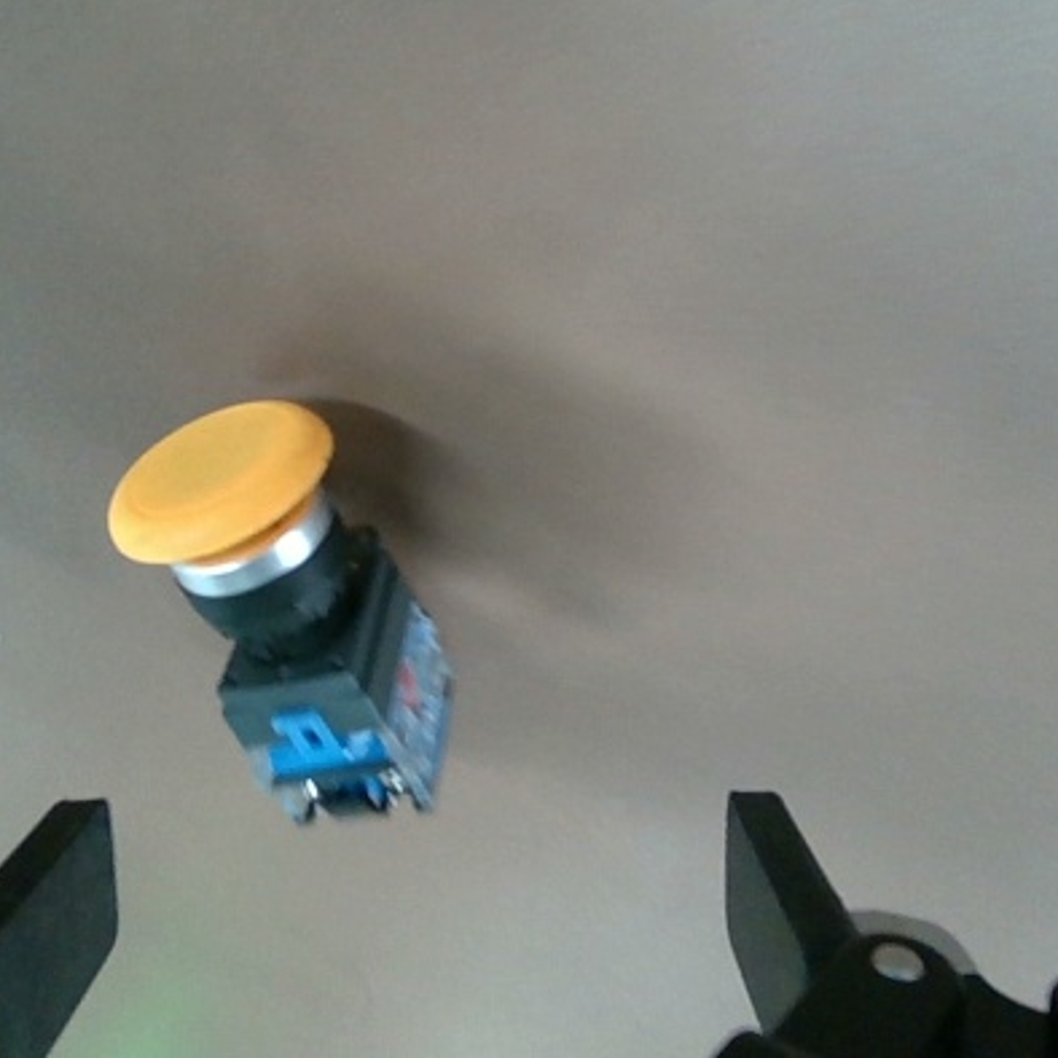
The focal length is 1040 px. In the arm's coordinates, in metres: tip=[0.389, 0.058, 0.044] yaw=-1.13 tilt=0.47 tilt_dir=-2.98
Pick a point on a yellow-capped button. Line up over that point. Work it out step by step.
Yellow-capped button: pixel (218, 487)
Going straight down, the gripper lands at: (477, 593)
Error right in the picture ≈ -0.036 m
Error up in the picture ≈ 0.043 m
Picture right, in the arm's axes = (cos(yaw), sin(yaw)) = (cos(-1.13), sin(-1.13)) = (0.427, -0.904)
Picture up, in the arm's axes = (-sin(yaw), cos(yaw)) = (0.904, 0.427)
Move = error right × picture right + error up × picture up = -0.036 × (0.427, -0.904) + 0.043 × (0.904, 0.427) = (0.024, 0.051) m
Goal = tip + move = (0.389, 0.058) + (0.024, 0.051) = (0.413, 0.109) m
Length of the move = √(0.024² + 0.051²) = 0.056 m
Lined up already (within 0.02 m)? 0.056 ≥ 0.02, so no
